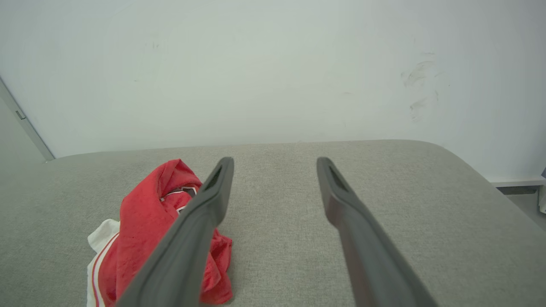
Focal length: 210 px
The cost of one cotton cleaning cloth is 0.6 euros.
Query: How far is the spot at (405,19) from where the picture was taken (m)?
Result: approximately 0.513 m
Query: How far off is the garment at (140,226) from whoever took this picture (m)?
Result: approximately 0.189 m
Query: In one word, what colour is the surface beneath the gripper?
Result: Grey
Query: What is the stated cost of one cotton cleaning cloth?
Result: One cotton cleaning cloth costs 0.6 euros.
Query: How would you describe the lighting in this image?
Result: The lighting is fairly even and diffuse, with no harsh shadows.
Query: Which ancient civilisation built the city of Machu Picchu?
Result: The Inca civilisation
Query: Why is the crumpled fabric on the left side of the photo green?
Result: It is red, not green.
